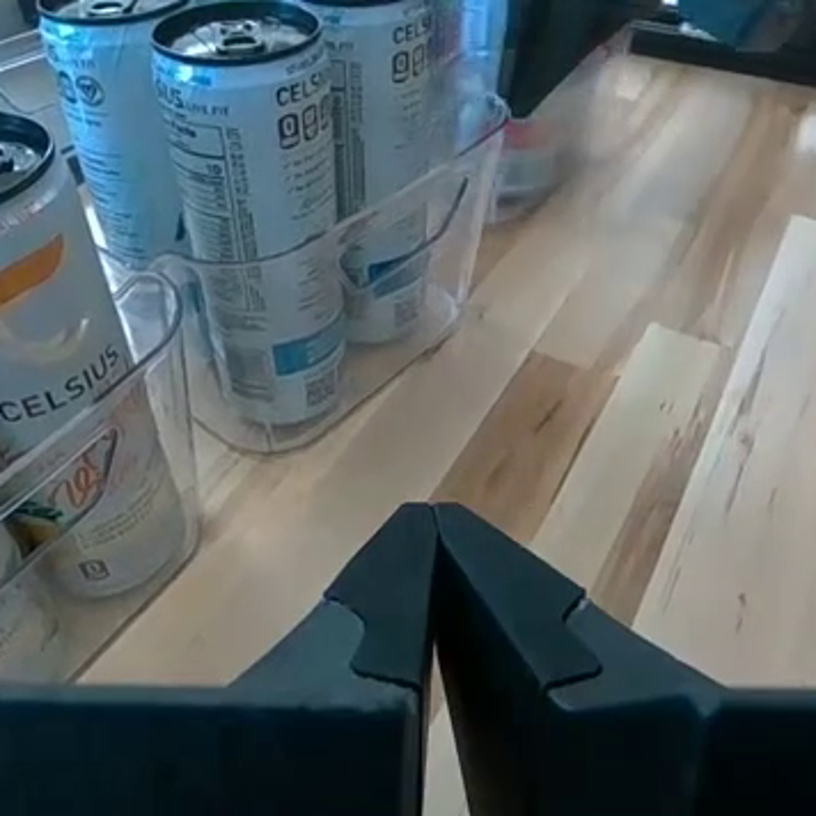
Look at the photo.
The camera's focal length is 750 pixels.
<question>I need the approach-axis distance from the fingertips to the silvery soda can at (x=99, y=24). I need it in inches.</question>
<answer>About 6.5 inches.</answer>
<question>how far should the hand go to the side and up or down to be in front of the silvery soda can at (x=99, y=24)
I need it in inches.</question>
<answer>3.8 inches left, then 3.6 inches up.</answer>
